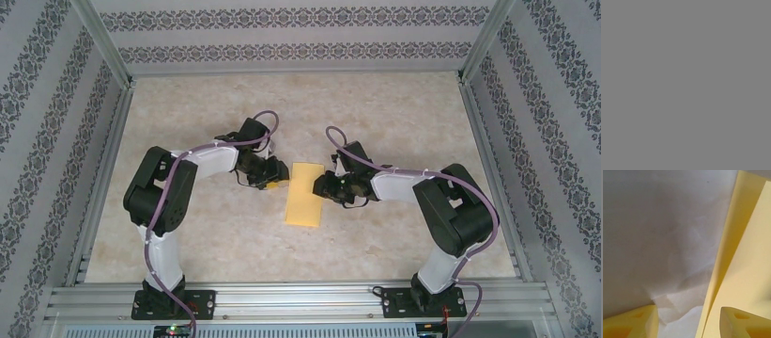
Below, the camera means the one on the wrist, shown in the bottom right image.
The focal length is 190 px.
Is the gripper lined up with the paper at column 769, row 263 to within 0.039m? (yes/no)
No.
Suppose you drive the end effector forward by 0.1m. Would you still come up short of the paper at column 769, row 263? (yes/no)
No.
